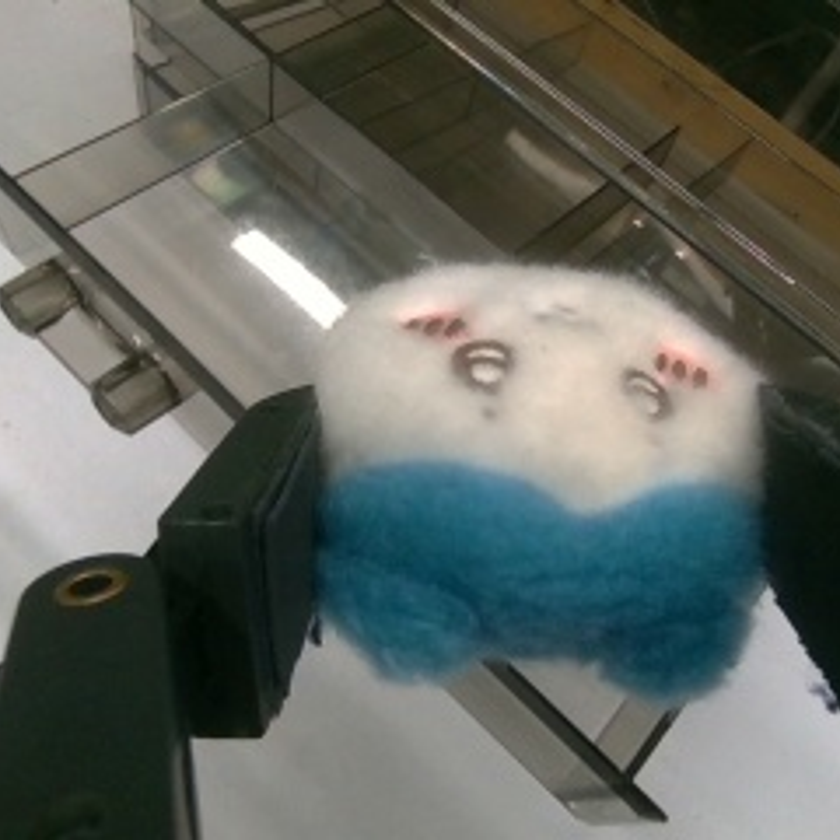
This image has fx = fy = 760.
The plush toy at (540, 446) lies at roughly 3.0 in from the camera.
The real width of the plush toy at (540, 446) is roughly 1.9 in.
